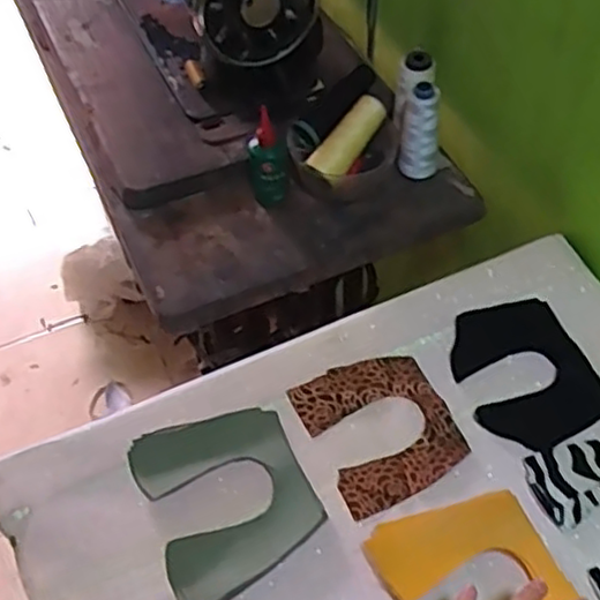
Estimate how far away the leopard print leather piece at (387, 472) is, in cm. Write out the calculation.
Edges: (337, 367), (409, 499)
True size ~ 13.5 cm
Apparent size = sqrt((409 - 337)**2 + (499 - 367)**2) = 150 px
Focal length ~ 760 px
Distance = focal length * true size / apparent size = 760 * 13.5 / 150 = 68.4 cm
